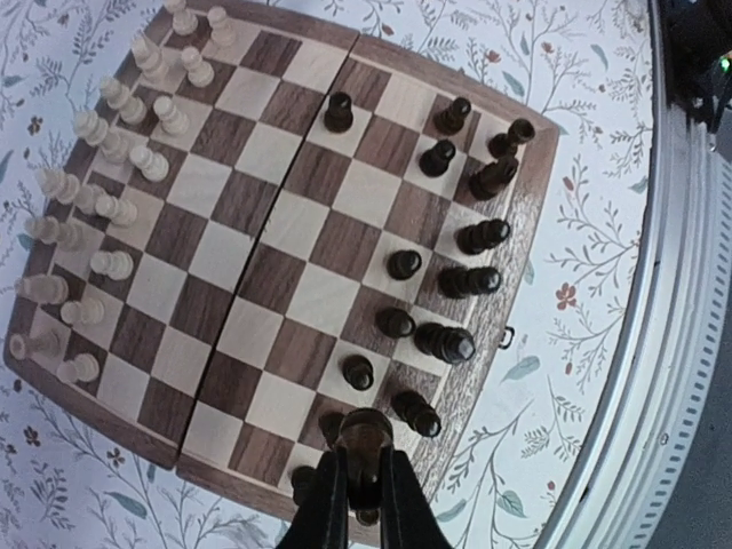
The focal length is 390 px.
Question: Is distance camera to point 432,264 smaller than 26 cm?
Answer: yes

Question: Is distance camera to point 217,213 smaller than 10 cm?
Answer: no

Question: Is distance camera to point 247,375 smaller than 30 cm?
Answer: yes

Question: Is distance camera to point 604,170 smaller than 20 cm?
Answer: no

